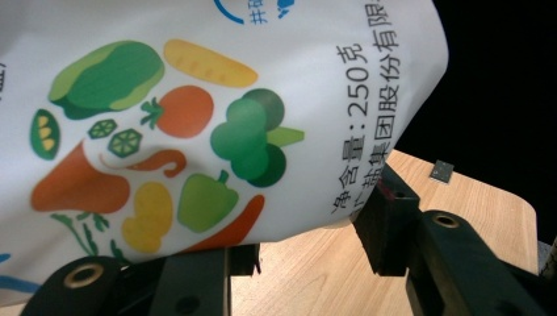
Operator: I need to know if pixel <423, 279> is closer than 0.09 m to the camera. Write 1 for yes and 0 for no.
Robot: 1
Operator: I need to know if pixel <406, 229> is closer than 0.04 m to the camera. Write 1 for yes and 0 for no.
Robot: 0
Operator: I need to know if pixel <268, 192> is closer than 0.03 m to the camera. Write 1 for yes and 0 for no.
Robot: 0
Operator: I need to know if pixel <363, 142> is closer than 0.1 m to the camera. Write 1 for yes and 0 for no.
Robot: 1
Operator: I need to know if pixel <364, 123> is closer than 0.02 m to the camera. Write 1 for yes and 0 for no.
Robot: 0
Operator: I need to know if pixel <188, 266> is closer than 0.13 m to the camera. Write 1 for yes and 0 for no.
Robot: 1
